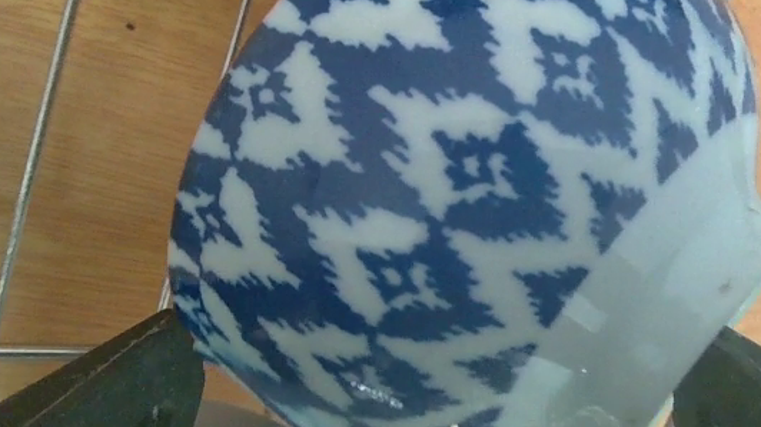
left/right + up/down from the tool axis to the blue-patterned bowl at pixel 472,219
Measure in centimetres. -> 0.4cm right, 3.9cm up.
